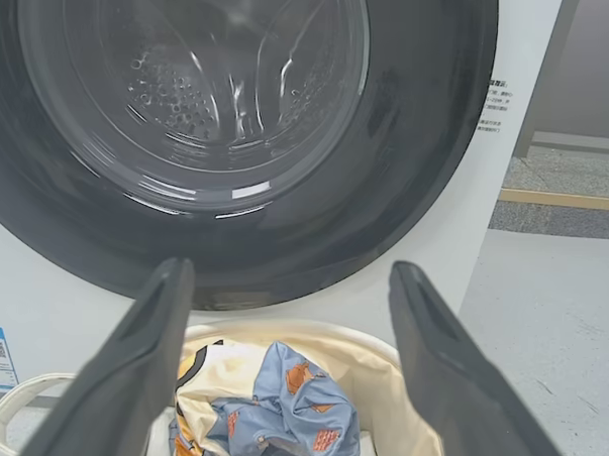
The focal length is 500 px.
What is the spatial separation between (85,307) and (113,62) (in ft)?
0.90

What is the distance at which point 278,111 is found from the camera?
1.560 ft

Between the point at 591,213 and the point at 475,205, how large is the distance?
945mm

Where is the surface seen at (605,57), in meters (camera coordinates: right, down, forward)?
(0.876, -0.496, 1.405)

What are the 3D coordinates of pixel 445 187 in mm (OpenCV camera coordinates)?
(139, -39, 482)

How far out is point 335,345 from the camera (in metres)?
0.55

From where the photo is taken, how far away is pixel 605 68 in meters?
1.42

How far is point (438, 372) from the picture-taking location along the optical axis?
76mm

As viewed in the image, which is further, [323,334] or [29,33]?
[323,334]

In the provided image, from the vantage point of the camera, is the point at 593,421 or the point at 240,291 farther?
the point at 593,421

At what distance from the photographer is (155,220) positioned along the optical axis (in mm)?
500

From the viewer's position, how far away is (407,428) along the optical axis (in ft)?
1.59

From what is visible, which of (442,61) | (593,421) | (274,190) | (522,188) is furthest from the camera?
(522,188)

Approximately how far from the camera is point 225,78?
0.47 m

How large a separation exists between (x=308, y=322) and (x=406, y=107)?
25.7 centimetres

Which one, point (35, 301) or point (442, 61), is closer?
point (442, 61)

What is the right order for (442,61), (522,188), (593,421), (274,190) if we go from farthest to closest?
1. (522,188)
2. (593,421)
3. (274,190)
4. (442,61)

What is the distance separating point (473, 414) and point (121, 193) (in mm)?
481

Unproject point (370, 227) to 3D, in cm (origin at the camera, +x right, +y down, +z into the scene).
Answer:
(6.2, 0.1, 46.4)

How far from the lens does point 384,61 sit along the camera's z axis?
1.349 ft

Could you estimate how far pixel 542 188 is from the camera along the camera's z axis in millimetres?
1204

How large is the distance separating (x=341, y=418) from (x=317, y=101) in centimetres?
27.7
